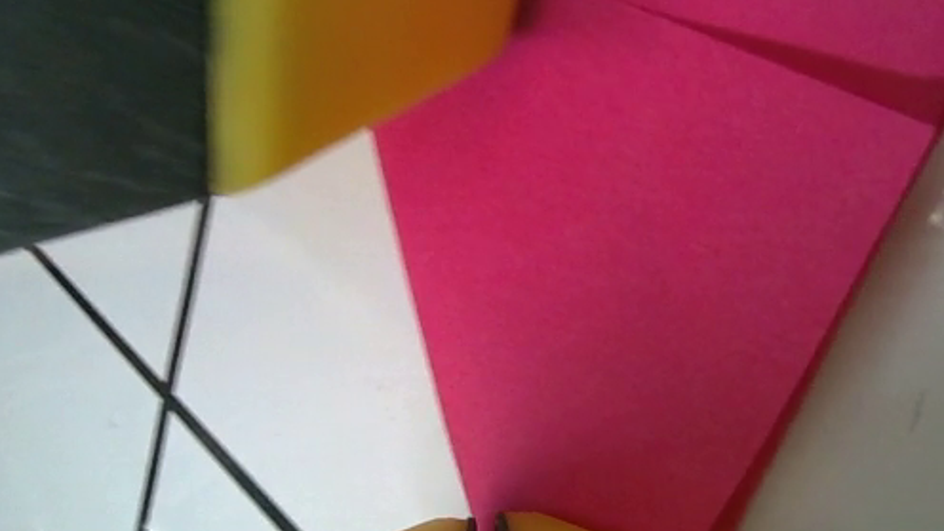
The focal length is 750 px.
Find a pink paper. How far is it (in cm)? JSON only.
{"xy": [644, 212], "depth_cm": 8.2}
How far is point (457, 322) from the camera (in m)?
0.100
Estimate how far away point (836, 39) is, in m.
0.068
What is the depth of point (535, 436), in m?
0.093
